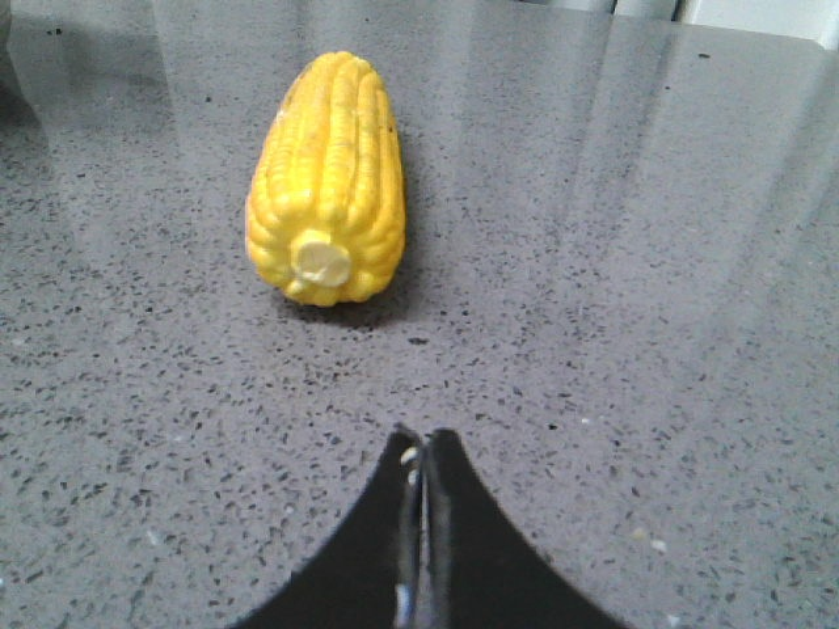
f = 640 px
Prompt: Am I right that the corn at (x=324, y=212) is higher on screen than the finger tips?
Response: yes

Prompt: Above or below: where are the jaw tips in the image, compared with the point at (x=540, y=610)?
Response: above

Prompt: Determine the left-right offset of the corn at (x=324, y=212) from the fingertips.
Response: 1.1in to the left

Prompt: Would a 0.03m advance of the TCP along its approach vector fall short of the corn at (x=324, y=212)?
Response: yes

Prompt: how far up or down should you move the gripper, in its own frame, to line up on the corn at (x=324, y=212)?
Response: 1.2in up

